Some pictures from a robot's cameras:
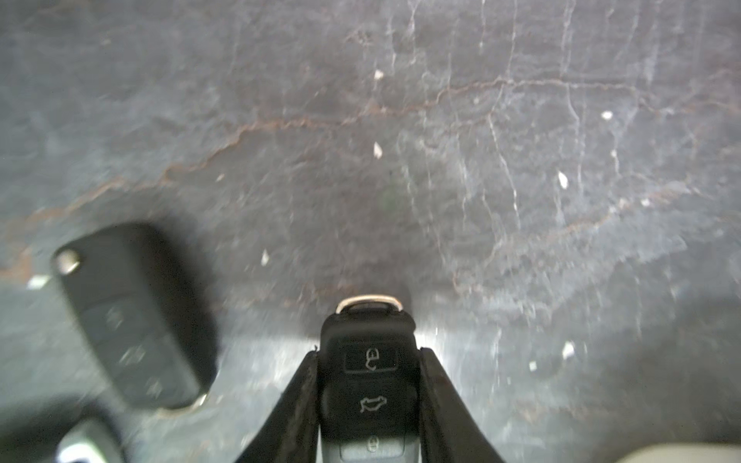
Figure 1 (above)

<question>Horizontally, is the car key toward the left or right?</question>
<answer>left</answer>
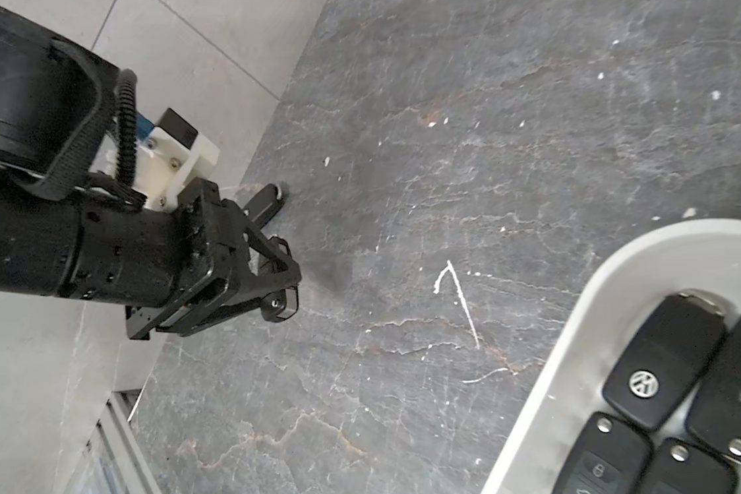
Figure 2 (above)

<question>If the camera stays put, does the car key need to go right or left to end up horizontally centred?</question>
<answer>left</answer>
